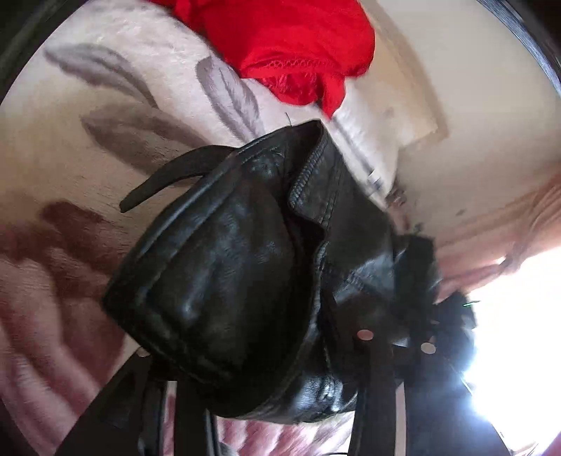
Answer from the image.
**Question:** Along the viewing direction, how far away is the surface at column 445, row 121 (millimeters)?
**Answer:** Approximately 807mm.

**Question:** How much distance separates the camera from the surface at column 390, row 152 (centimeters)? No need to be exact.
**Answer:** Approximately 89cm.

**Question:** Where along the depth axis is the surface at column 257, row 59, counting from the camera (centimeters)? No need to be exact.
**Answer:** Approximately 32cm.

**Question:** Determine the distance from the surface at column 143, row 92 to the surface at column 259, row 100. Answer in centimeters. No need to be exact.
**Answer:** Approximately 25cm.

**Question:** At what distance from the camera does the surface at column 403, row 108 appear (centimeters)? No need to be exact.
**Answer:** Approximately 82cm.

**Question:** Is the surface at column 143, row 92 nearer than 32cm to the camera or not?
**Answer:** Yes.

